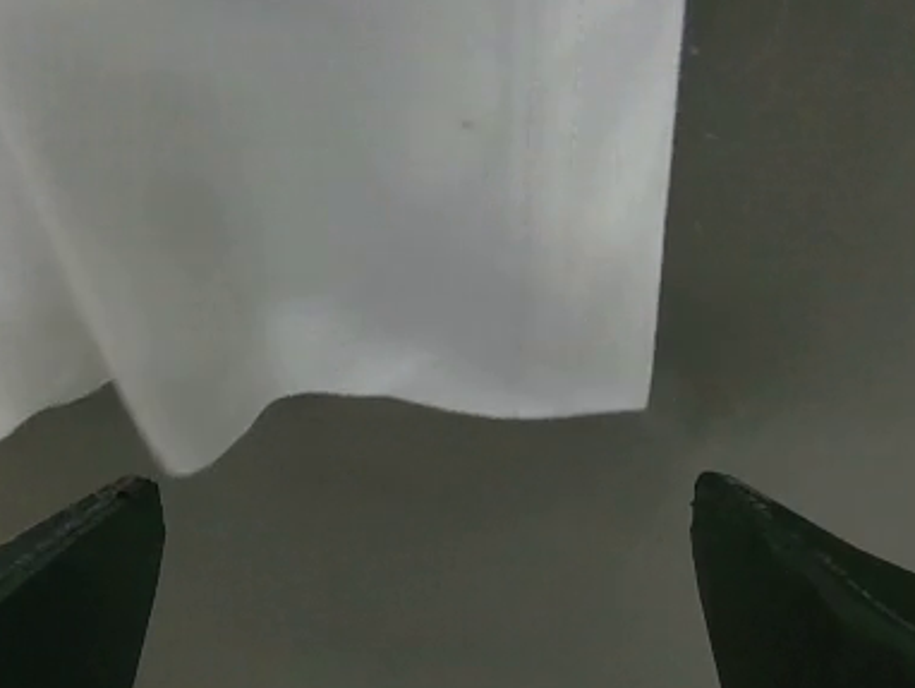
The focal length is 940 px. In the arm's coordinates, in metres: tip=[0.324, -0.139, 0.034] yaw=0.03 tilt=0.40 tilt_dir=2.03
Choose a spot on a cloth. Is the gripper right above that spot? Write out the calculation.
Cloth: pixel (216, 109)
Going straight down, the gripper lands at: (444, 432)
Gap right in the picture ≈ -0.033 m
Gap up in the picture ≈ 0.057 m
Picture right, in the arm's axes = (cos(yaw), sin(yaw)) = (cos(0.03), sin(0.03)) = (1.000, 0.030)
Picture up, in the arm's axes = (-sin(yaw), cos(yaw)) = (-0.030, 1.000)
Move = gap right × picture right + gap up × picture up = -0.033 × (1.000, 0.030) + 0.057 × (-0.030, 1.000) = (-0.035, 0.056) m
Target = tip + move = (0.324, -0.139) + (-0.035, 0.056) = (0.289, -0.083) m
Distance to move = √((-0.035)² + 0.056²) = 0.066 m
Lined up (within 0.02 m)? 0.066 ≥ 0.02, so no
